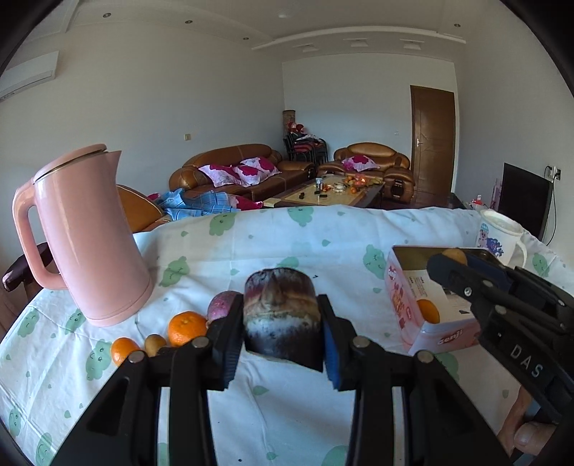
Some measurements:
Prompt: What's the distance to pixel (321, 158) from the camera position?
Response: Roughly 396.5 cm

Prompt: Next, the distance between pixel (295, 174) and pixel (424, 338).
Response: Roughly 308.7 cm

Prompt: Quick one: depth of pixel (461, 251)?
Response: Roughly 11.3 cm

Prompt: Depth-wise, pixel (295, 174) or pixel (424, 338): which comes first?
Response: Pixel (424, 338)

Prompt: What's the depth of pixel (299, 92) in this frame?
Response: Roughly 376.3 cm

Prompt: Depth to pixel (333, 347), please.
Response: Roughly 7.7 cm

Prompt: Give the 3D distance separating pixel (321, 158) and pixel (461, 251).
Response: Roughly 425.4 cm

